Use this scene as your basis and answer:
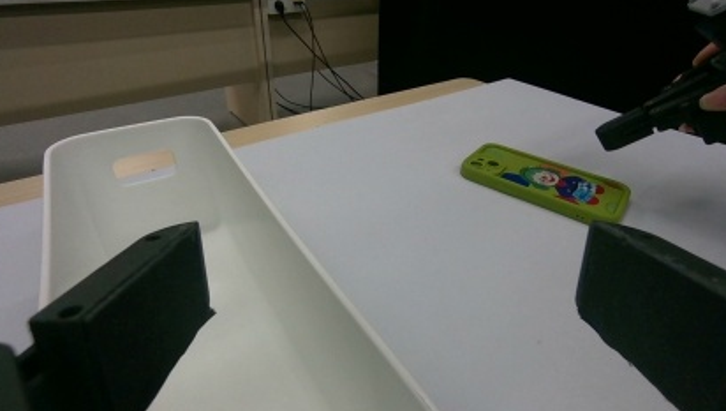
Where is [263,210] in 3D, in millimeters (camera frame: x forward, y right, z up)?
(197, -51, -3)

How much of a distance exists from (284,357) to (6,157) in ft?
7.548

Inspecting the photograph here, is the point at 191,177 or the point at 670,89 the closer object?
the point at 191,177

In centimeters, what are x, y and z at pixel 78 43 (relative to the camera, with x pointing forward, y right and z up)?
(131.1, -98.8, 56.3)

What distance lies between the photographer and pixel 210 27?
150.4 cm

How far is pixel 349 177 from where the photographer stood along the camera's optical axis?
39.6 centimetres

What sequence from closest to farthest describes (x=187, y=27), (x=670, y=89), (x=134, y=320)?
(x=134, y=320)
(x=670, y=89)
(x=187, y=27)

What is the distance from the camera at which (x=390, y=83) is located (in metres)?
1.581

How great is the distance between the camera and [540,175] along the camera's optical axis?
387 mm

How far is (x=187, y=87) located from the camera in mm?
1589

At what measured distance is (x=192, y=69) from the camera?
156.1 cm

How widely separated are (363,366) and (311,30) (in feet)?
5.825

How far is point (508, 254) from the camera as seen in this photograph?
0.305 meters

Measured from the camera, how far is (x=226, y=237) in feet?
1.003

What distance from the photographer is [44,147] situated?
74.16 inches

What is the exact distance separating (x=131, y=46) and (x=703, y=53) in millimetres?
1639

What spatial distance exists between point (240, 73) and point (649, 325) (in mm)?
1806

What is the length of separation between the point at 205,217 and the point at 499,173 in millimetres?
282

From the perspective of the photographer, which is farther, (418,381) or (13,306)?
(13,306)

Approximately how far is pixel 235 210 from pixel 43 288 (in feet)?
0.431

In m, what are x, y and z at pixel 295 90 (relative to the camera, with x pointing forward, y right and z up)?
(2.286, -0.407, 0.686)

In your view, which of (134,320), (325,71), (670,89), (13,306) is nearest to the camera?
(134,320)

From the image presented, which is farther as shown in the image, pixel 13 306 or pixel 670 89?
pixel 670 89
